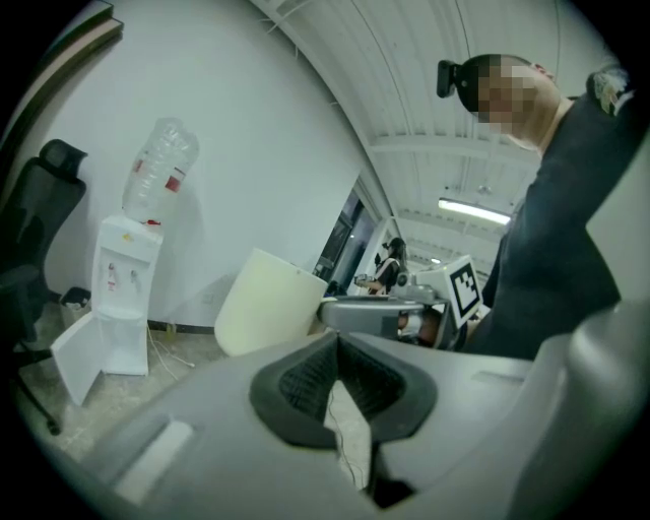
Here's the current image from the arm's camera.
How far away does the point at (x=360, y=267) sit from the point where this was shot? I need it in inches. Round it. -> 145 in
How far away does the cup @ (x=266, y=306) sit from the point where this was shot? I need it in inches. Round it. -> 4 in
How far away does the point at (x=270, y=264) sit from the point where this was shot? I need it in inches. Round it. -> 5 in
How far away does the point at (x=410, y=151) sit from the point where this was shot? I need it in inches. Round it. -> 78 in
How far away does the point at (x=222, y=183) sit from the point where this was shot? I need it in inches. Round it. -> 37 in
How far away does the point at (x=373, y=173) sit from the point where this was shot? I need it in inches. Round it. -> 102 in
